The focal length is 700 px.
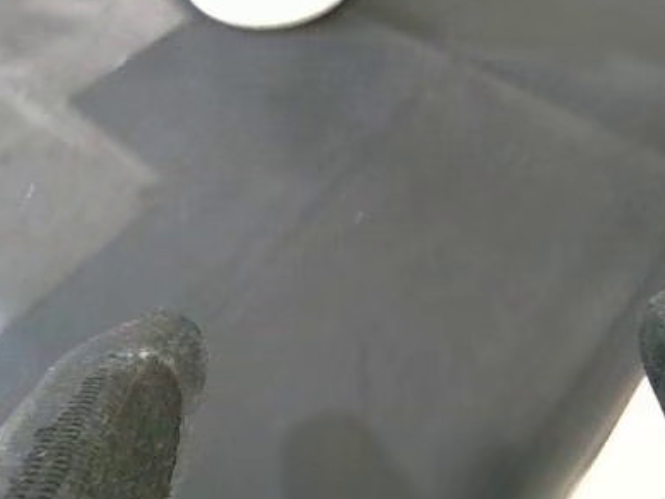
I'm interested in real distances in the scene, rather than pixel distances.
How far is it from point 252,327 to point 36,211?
8.6cm

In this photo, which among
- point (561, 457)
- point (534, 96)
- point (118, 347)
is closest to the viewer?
point (118, 347)

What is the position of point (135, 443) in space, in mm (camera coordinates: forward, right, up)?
(77, -21, -21)

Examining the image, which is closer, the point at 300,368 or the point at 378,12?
the point at 300,368

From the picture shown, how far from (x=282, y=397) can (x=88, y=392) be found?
11.7 cm

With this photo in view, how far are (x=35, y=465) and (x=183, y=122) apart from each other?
0.195 meters

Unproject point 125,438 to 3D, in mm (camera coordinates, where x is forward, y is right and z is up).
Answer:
(75, -22, -20)

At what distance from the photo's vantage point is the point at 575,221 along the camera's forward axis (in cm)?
21.5

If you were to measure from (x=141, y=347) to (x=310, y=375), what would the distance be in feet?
0.366

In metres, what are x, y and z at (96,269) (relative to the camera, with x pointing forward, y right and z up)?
(0.217, -0.072, -0.006)

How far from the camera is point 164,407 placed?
0.279ft

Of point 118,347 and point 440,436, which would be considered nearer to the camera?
point 118,347

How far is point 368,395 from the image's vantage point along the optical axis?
7.43 inches

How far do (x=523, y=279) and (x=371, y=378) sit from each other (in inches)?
2.18

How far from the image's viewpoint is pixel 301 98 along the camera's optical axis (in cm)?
25.1

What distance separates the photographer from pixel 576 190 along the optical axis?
222 millimetres

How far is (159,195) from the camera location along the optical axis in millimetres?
231

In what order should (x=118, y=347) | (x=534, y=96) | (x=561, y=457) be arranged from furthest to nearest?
1. (x=534, y=96)
2. (x=561, y=457)
3. (x=118, y=347)

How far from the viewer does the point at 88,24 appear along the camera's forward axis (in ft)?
0.925

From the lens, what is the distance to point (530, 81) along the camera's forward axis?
248 millimetres

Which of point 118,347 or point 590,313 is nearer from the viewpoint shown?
point 118,347

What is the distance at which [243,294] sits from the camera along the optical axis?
208 mm

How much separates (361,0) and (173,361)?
0.220m
